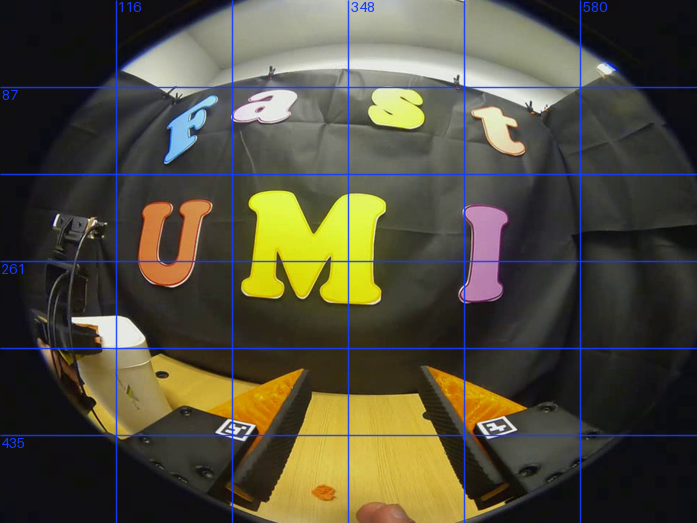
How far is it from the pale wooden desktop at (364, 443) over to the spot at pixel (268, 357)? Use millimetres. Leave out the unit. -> 351
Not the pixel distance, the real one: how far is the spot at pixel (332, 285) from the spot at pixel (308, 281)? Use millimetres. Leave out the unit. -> 56
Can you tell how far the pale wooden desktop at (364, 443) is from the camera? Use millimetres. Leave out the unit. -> 367
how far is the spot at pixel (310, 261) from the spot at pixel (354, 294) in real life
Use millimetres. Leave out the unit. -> 133
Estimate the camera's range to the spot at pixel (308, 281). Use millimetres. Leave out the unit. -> 530
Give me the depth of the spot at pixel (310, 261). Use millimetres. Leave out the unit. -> 531
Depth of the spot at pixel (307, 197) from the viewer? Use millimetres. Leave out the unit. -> 546
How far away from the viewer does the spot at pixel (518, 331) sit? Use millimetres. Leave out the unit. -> 548
